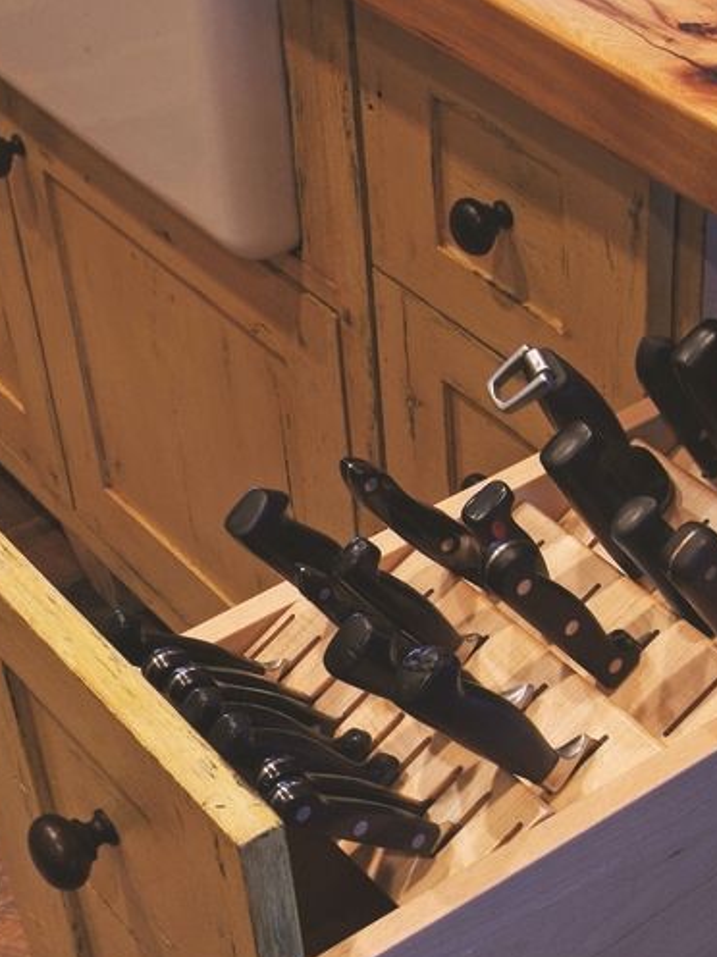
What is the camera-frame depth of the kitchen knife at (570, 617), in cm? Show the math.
Edges: (484, 550), (630, 674)
Real size across the line of sight ≈ 8.1 cm
Apparent size = √((630 − 484)² + (674 − 550)²) = 192 px
Focal length ≈ 2080 px
Distance = focal length × real size ÷ apparent size = 2080 × 8.1 ÷ 192 = 87.8 cm
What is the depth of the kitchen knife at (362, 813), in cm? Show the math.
Edges: (263, 795), (441, 838)
Real size across the line of sight ≈ 7.1 cm
Apparent size = √((441 − 263)² + (838 − 795)²) = 183 px
Distance = focal length × real size ÷ apparent size = 2080 × 7.1 ÷ 183 = 80.7 cm
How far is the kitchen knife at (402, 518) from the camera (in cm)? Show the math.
Edges: (340, 472), (482, 565)
Real size across the line of sight ≈ 7.5 cm
Apparent size = √((482 − 340)² + (565 − 472)²) = 170 px
Distance = focal length × real size ÷ apparent size = 2080 × 7.5 ÷ 170 = 91.8 cm
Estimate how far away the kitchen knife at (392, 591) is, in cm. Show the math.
Edges: (345, 546), (455, 653)
Real size across the line of sight ≈ 6.6 cm
Apparent size = √((455 − 345)² + (653 − 546)²) = 153 px
Distance = focal length × real size ÷ apparent size = 2080 × 6.6 ÷ 153 = 89.7 cm
